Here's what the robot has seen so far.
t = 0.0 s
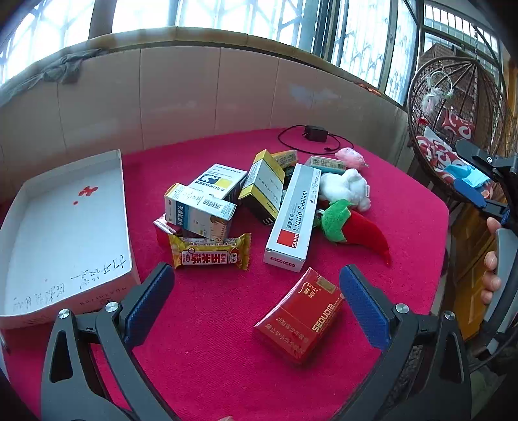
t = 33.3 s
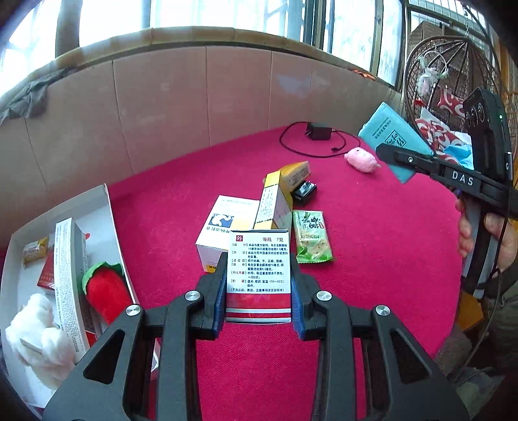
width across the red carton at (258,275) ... 3.2cm.
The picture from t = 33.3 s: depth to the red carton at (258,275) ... 9.5cm.
